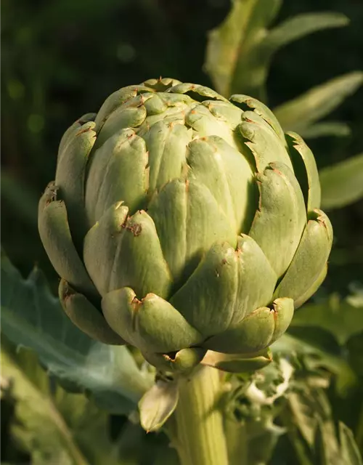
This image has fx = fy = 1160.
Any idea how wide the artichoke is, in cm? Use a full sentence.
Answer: The span of the artichoke from edge to edge is 9.7cm.
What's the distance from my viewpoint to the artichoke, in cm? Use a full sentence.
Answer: The range from the camera to the artichoke is 37.9cm.
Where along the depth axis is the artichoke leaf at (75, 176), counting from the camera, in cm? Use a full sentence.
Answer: Looking through the camera, the artichoke leaf at (75, 176) is about 40.0cm away.
